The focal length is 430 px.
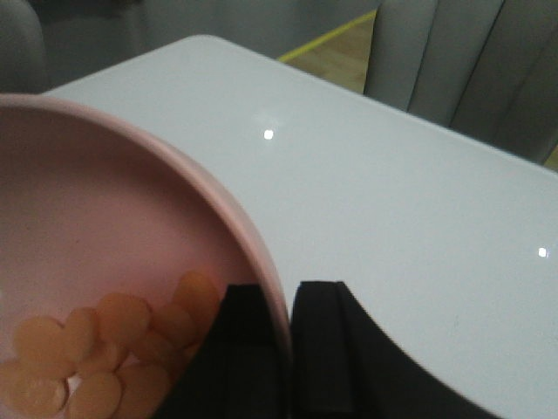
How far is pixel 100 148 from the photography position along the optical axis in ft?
0.421

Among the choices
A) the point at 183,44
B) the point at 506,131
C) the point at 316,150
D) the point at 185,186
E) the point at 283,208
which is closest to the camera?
the point at 185,186

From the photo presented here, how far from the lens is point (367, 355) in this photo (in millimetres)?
82

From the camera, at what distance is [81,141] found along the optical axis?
0.125 metres

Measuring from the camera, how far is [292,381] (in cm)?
8.8

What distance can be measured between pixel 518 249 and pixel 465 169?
134mm

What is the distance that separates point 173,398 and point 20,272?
111 mm

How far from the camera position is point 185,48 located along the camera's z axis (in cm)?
77.1

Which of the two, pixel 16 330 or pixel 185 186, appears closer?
pixel 185 186

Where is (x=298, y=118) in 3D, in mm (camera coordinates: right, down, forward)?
(32, -118, 626)

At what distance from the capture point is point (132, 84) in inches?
26.45

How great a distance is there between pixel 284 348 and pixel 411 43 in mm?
1053

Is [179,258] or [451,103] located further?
[451,103]

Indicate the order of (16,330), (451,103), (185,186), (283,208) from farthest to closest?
1. (451,103)
2. (283,208)
3. (16,330)
4. (185,186)

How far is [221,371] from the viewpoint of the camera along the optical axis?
0.270 ft

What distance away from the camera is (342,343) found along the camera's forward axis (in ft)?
0.300

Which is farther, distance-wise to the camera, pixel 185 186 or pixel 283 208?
pixel 283 208

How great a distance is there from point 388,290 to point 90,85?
53.5 cm

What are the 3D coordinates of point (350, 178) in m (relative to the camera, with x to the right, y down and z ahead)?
(0.092, -0.026, 0.531)

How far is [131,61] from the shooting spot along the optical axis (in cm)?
72.6

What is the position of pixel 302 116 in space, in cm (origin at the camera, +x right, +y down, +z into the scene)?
(3.9, -12.2, 63.0)

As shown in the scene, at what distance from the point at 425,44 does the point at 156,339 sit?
1.038 meters

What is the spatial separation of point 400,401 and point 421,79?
1102mm
